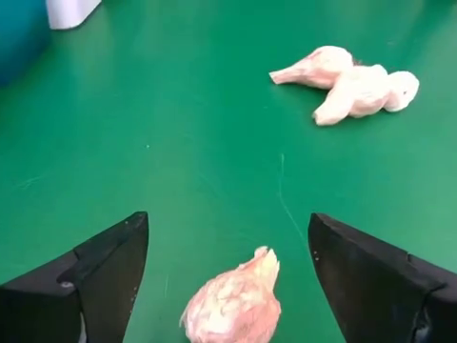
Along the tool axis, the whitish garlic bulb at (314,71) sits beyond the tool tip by 19.5 cm.
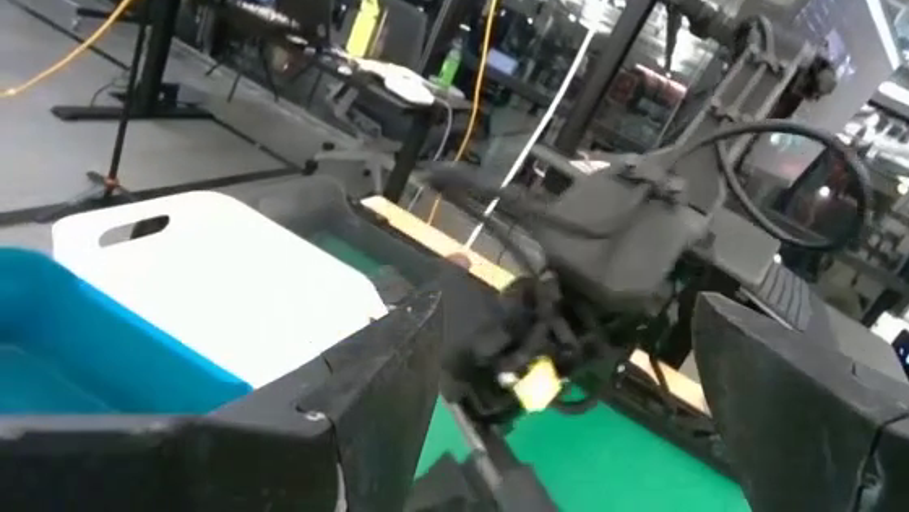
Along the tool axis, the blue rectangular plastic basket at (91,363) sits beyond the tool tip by 17.8 cm.
